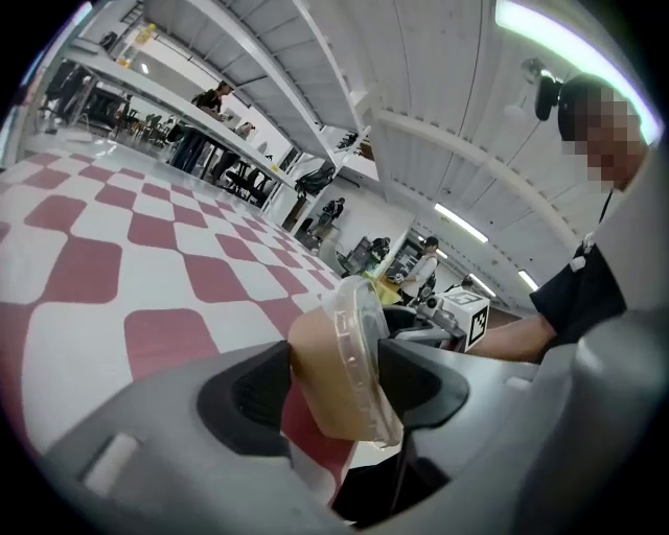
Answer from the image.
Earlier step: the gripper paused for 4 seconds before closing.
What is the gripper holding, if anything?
It is holding a small tan item with a clear plastic part between its black fingertips.
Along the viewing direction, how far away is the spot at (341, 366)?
8.2 cm.
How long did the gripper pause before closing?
The gripper paused for 4 seconds.
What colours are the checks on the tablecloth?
Dull red and white
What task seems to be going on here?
A gripper seems to be picking up or moving an item over a table.
